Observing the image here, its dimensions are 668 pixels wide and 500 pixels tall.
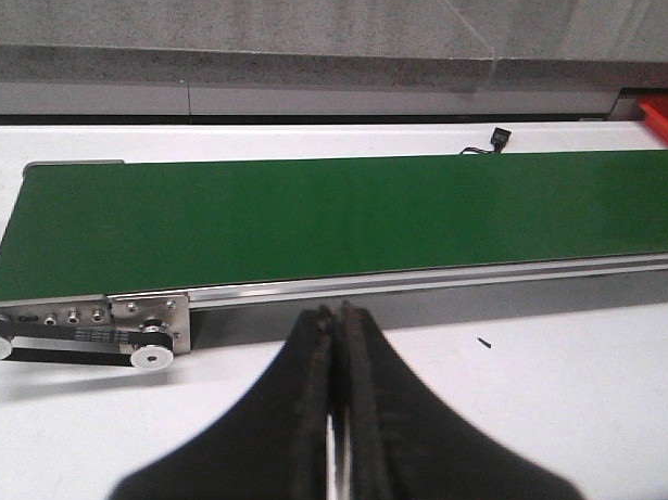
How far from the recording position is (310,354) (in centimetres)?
9.7

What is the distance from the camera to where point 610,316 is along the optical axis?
492mm

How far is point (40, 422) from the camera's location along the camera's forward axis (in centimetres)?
36.3

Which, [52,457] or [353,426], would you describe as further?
[52,457]

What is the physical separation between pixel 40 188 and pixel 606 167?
52.3 centimetres

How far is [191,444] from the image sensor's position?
0.065 m

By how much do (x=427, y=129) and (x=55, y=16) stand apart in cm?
46.0

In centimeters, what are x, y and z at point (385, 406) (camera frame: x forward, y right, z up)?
(7.7, 0.7, -2.2)

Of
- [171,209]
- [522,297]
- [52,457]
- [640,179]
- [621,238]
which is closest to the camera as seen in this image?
[52,457]

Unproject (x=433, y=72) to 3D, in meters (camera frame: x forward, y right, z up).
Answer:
(0.648, 0.123, 0.220)

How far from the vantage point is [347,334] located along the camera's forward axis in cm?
10.4

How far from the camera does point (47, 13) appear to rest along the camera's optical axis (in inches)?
23.43

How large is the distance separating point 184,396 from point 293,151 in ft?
1.076

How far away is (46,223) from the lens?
40.0cm

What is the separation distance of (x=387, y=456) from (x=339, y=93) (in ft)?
2.050

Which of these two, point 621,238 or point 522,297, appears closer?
point 621,238

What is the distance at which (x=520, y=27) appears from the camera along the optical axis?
0.736 meters

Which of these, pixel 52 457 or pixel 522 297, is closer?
pixel 52 457

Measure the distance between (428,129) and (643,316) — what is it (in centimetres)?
33.6

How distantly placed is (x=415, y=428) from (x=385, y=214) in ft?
1.268

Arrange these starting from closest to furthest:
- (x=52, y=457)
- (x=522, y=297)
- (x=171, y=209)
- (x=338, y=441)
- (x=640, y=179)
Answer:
(x=338, y=441) → (x=52, y=457) → (x=171, y=209) → (x=522, y=297) → (x=640, y=179)

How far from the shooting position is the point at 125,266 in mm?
379

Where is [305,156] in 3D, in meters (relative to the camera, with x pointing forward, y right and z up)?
(0.619, -0.033, 0.110)
